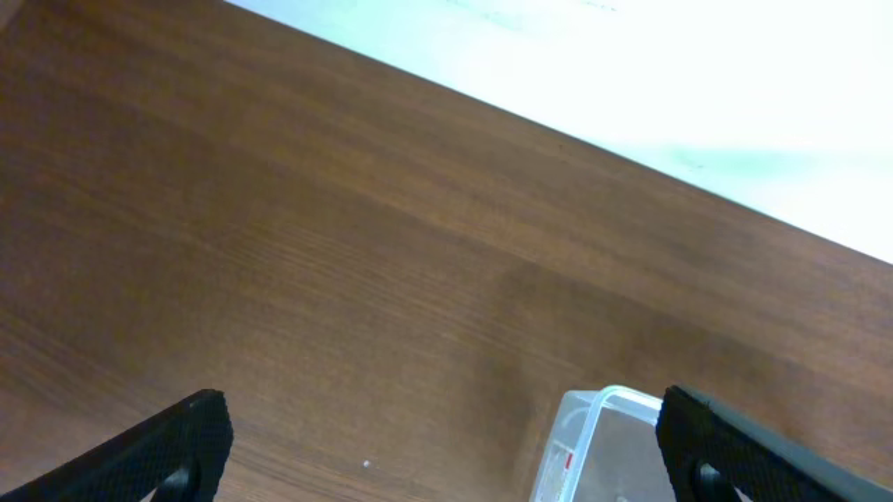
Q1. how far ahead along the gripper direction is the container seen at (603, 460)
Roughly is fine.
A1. 9 in

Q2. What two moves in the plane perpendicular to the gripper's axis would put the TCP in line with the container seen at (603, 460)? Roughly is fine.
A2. right: 6 in, down: 12 in

